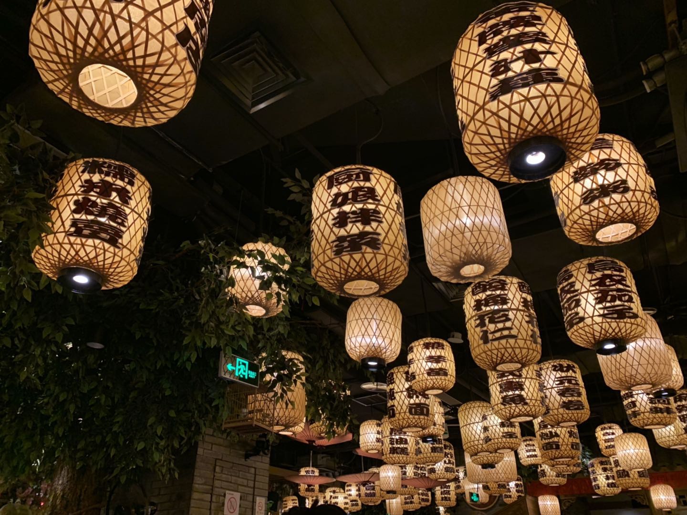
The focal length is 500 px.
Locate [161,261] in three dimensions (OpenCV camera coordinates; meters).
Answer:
(-1.19, 0.02, 3.31)

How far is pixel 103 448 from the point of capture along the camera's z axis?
3.84m

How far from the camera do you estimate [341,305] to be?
5.08 m

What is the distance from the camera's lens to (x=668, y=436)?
5.15 meters

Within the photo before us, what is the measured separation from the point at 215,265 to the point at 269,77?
1227mm

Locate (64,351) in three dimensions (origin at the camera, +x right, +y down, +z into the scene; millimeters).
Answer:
(-1887, 636, 3402)

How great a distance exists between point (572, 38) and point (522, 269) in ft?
10.3

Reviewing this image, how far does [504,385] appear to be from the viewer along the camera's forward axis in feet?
13.9

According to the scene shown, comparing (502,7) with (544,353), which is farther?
(544,353)

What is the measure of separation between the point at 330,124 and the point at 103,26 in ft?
9.46

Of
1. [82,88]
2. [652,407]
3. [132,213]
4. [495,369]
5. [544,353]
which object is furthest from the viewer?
[544,353]

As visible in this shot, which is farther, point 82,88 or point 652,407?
point 652,407

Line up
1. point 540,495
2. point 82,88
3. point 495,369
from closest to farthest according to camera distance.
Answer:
point 82,88 < point 495,369 < point 540,495

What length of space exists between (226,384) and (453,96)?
2.72 metres

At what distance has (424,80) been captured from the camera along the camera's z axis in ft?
10.6

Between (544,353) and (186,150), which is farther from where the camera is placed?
(544,353)

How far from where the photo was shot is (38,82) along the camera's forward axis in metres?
2.60

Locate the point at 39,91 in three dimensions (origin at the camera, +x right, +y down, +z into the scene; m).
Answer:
(-1.59, -0.87, 2.64)

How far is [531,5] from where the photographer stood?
161cm

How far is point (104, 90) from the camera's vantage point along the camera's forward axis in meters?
1.32

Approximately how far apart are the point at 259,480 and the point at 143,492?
157cm

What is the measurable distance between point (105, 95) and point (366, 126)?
105 inches

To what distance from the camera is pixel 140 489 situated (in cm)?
509
